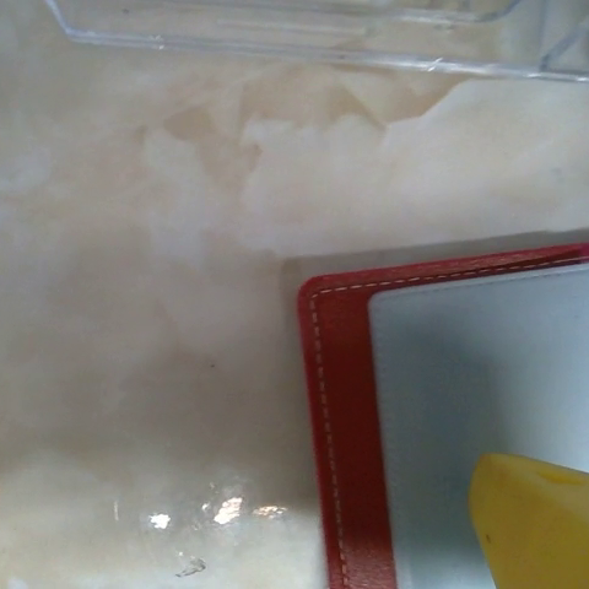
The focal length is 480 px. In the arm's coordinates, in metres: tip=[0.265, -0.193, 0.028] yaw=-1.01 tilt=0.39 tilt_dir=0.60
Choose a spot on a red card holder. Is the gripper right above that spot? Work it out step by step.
Red card holder: pixel (333, 405)
Where the gripper would land: (231, 443)
Offset right in the image ≈ 0.022 m
Offset up in the image ≈ 0.010 m
Image right, in the arm's axes = (cos(yaw), sin(yaw)) = (cos(-1.01), sin(-1.01)) = (0.532, -0.847)
Image up, in the arm's axes = (-sin(yaw), cos(yaw)) = (0.847, 0.532)
Move = offset right × image right + offset up × image up = 0.022 × (0.532, -0.847) + 0.010 × (0.847, 0.532) = (0.020, -0.013) m
Goal = tip + move = (0.265, -0.193) + (0.020, -0.013) = (0.285, -0.206) m
Length of the move = √(0.020² + (-0.013)²) = 0.024 m
Lined up (within 0.02 m)? 0.024 ≥ 0.02, so no
